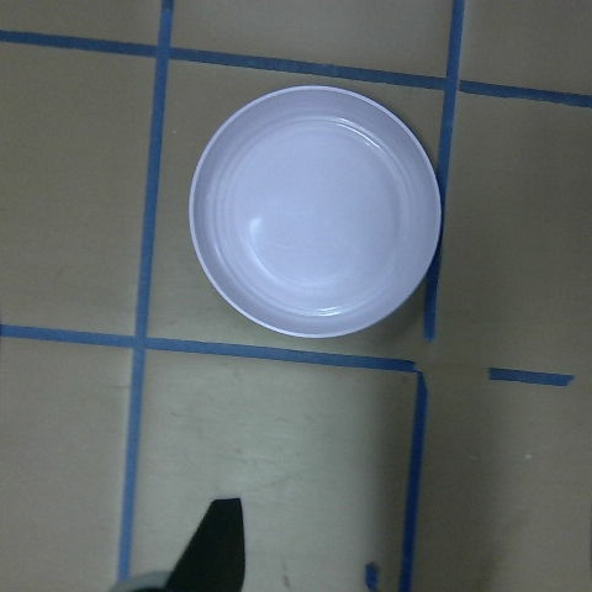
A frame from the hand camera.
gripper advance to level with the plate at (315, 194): 13.0in
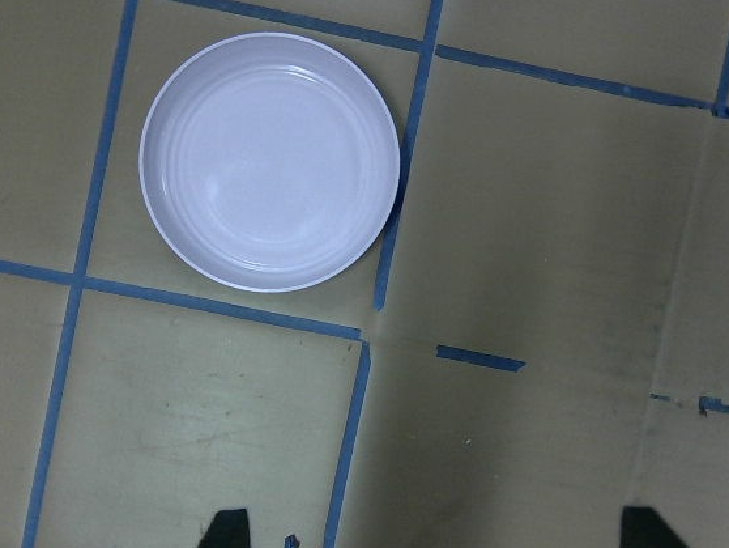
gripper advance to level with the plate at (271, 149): 13.5in
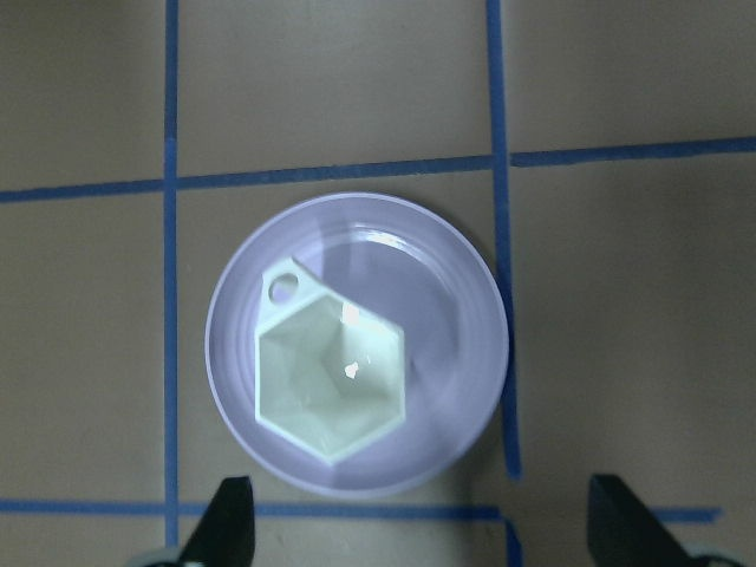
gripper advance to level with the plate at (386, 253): 8.8in
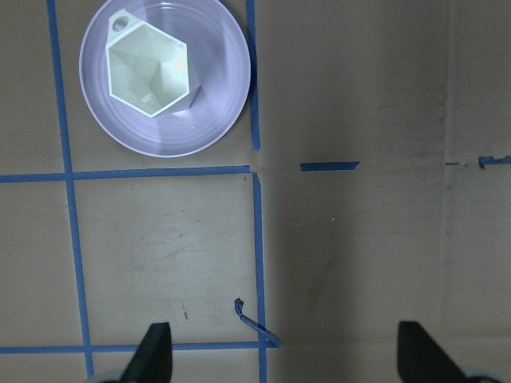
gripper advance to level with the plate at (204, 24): 11.9in
